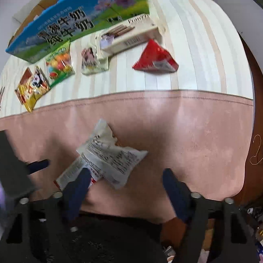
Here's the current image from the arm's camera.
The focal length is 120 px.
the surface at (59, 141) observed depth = 0.223 metres
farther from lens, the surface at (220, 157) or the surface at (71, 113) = the surface at (71, 113)
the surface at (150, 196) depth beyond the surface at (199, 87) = 0.059 metres
